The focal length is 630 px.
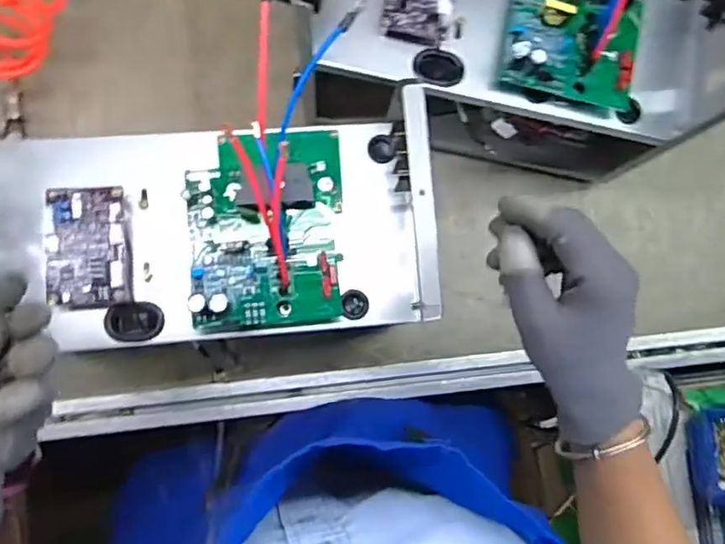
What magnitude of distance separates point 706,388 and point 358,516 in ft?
1.72

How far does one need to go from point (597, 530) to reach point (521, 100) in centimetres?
36.8

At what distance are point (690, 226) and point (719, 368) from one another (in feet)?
0.56

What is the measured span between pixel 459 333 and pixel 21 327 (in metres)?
0.47

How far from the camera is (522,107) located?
577 millimetres

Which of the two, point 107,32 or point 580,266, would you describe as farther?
point 107,32

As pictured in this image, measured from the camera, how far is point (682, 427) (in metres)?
0.69

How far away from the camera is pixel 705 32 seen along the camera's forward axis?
576 millimetres

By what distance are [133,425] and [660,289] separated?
61.2cm

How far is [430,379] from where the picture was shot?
71.5 cm

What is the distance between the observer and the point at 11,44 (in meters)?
0.63

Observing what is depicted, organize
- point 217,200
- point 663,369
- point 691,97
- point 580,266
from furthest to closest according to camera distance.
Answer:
point 663,369 → point 691,97 → point 217,200 → point 580,266

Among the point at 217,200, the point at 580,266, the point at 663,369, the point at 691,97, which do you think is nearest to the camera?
the point at 580,266

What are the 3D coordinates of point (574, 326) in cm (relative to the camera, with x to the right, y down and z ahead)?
(12.4, 3.1, 36.1)

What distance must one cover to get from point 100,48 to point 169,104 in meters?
0.10

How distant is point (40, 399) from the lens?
1.181 ft

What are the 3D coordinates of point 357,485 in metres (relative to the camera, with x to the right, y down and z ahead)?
(-0.003, 0.151, 0.449)

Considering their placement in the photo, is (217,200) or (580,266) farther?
(217,200)

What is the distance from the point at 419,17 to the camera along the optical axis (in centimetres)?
54.2

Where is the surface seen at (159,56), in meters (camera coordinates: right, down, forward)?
(-0.234, -0.251, 0.732)

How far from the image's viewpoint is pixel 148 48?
73.2cm

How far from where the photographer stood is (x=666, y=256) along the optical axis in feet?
2.40

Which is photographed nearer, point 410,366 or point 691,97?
point 691,97
